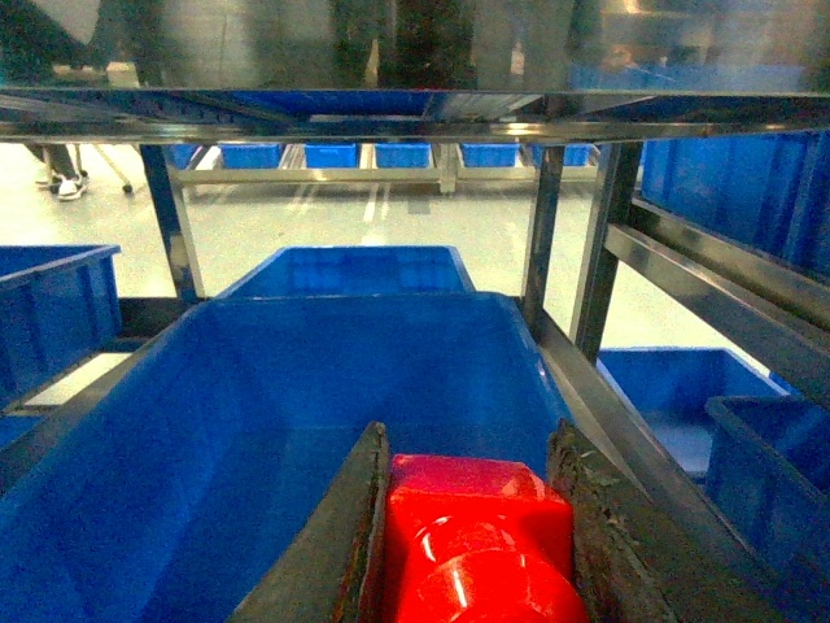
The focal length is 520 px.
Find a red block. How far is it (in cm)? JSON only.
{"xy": [477, 540], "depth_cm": 7.5}
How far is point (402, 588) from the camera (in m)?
0.074
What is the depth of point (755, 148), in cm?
64.0
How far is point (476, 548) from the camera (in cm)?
7.3
